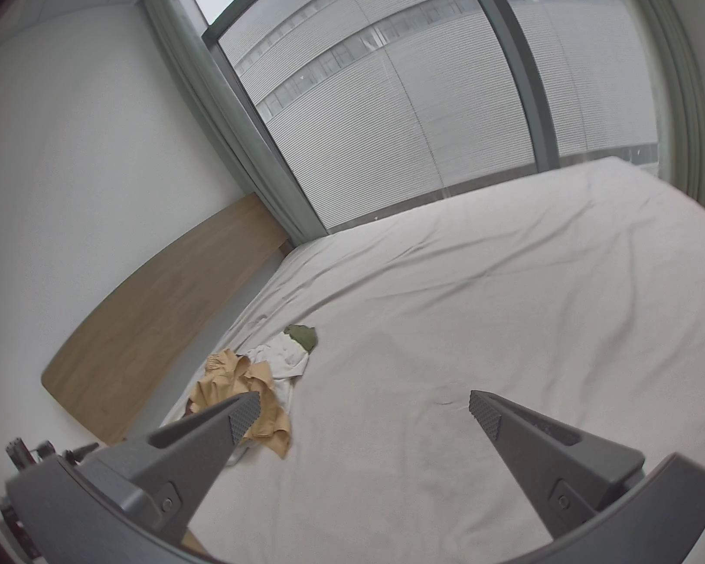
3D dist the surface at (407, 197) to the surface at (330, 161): 19.4 inches
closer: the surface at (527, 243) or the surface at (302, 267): the surface at (527, 243)
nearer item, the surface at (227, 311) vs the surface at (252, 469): the surface at (252, 469)
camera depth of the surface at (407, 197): 47.1 inches
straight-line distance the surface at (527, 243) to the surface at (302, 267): 38.7 inches
